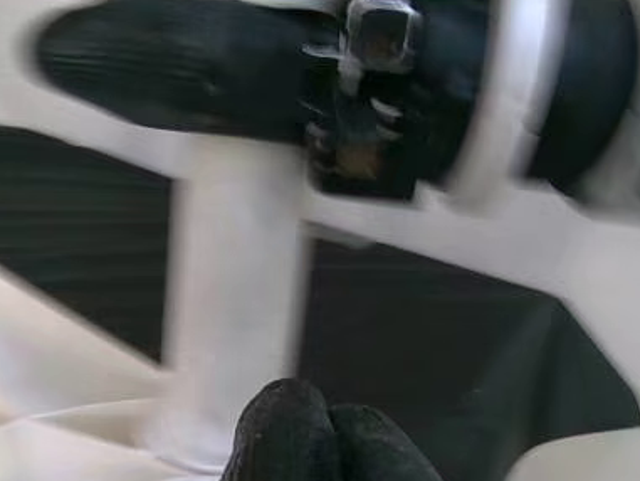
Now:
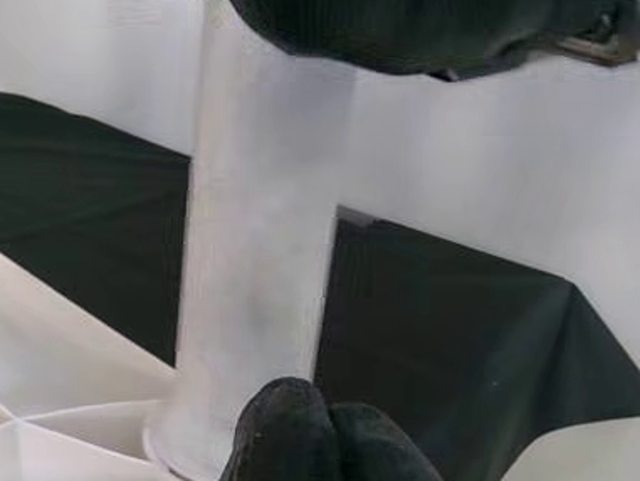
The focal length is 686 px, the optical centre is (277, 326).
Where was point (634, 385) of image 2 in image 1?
[624, 399]
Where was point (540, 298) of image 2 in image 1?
[529, 315]
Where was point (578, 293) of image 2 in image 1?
[566, 310]
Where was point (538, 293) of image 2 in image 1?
[527, 310]
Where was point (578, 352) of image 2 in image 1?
[569, 366]
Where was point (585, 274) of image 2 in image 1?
[574, 291]
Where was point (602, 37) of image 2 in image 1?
moved
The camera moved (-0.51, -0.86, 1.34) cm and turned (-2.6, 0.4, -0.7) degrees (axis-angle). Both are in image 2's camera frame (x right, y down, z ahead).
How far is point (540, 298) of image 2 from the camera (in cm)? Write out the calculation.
Same point in image 1: (529, 315)
Lens distortion: small
With the camera's turn undone = (529, 315) rotated by (2.6, -0.4, 0.7) degrees = (524, 287)
Shift in x = 524 - 540 = -16 px
Pixels from centre = 524 - 277 = 247 px
Depth = (focal length × move right - pixels from centre × move ahead) / shift = (686 × (-0.51) - 247 × 1.34) / (-16) = (-349.86 - 330.98) / (-16) = -680.84 / (-16) = 42.6 cm
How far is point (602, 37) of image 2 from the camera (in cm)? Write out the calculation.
Same point in image 1: it moved, so can't triangulate
Depth by eye ≈ 14.9 cm
